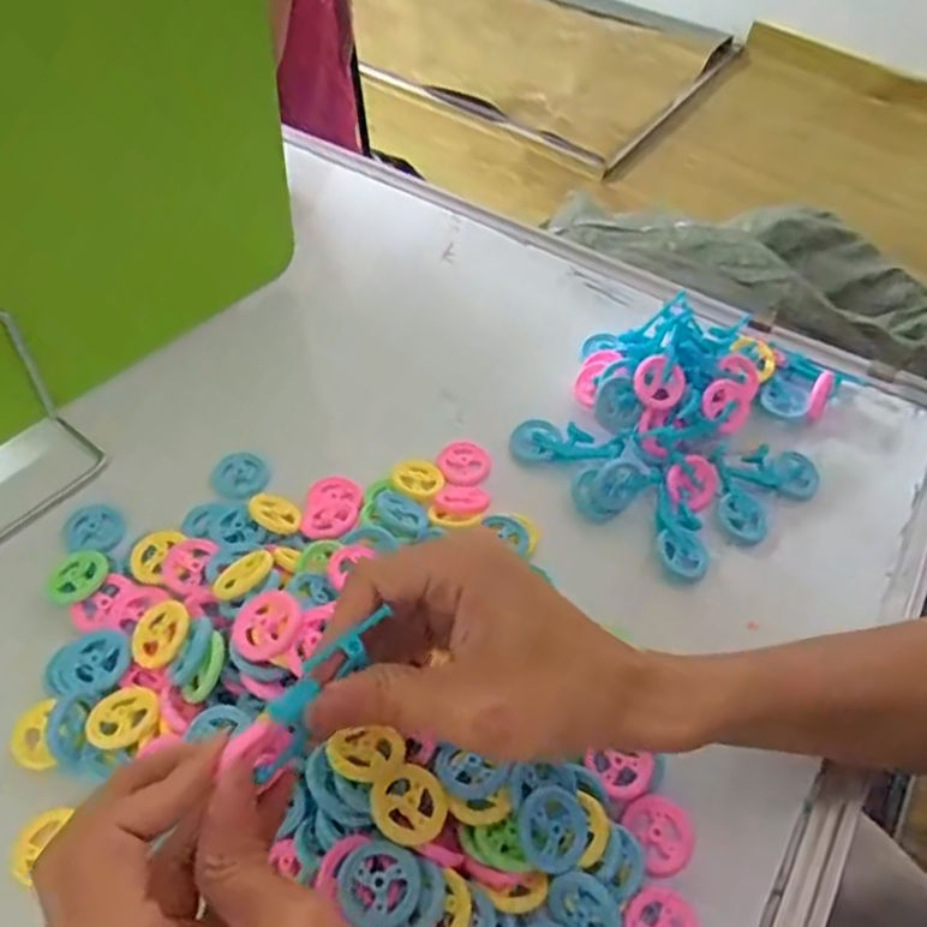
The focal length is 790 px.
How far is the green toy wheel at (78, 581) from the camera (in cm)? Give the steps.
Opposite edges: (51, 599), (104, 554)
Actual size ~ 3.3 cm
Size in pixels = sqrt((104 - 51)**2 + (599 - 554)**2) = 70 px
Distance from the camera = focal length * actual size / size in pixels = 790 * 3.3 / 70 = 37.2 cm
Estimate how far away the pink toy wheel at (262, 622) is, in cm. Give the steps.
Opposite edges: (267, 591), (267, 662)
Actual size ~ 3.0 cm
Size in pixels = 662 - 591 = 71 px
Distance from the camera = focal length * actual size / size in pixels = 790 * 3.0 / 71 = 33.4 cm
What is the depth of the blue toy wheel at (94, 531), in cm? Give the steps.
Opposite edges: (63, 528), (126, 528)
Actual size ~ 3.3 cm
Size in pixels = 126 - 63 = 63 px
Distance from the camera = focal length * actual size / size in pixels = 790 * 3.3 / 63 = 41.4 cm
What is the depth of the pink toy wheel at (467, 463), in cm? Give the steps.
Opposite edges: (435, 462), (492, 462)
Actual size ~ 3.2 cm
Size in pixels = 492 - 435 = 57 px
Distance from the camera = focal length * actual size / size in pixels = 790 * 3.2 / 57 = 44.4 cm
